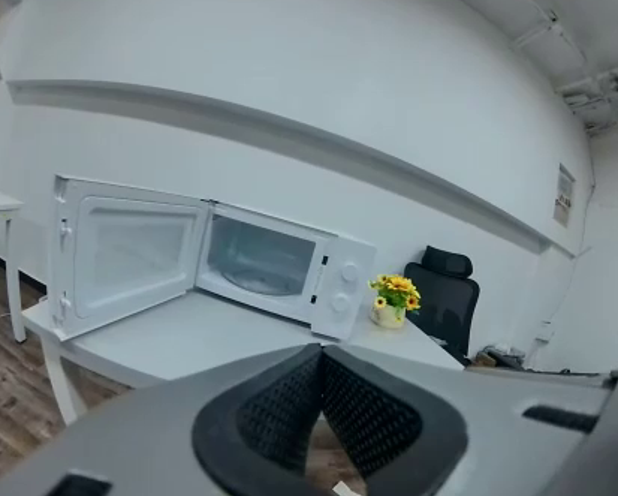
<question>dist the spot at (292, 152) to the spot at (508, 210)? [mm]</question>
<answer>Approx. 1592mm.</answer>
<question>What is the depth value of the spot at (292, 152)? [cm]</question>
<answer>Approx. 120.5cm.</answer>
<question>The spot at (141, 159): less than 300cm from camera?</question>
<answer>Yes.</answer>
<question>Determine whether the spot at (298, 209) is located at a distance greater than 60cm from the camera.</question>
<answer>Yes.</answer>
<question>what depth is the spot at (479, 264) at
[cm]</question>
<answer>Approx. 149.8cm.</answer>
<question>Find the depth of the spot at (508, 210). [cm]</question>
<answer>Approx. 132.0cm.</answer>
